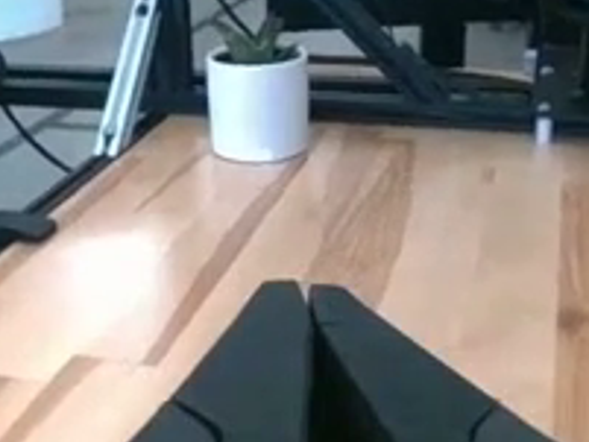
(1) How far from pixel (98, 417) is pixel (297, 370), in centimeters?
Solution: About 34.1 cm, straight-line.
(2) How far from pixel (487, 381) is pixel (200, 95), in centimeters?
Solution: About 42.6 cm, straight-line.
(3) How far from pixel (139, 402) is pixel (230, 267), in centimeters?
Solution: About 13.1 cm, straight-line.
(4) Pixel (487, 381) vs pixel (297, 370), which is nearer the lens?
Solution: Pixel (297, 370), I think.
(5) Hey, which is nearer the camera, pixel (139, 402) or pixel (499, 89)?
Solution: Pixel (139, 402), it seems.
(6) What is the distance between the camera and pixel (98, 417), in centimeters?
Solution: I'd say 40.6 cm.
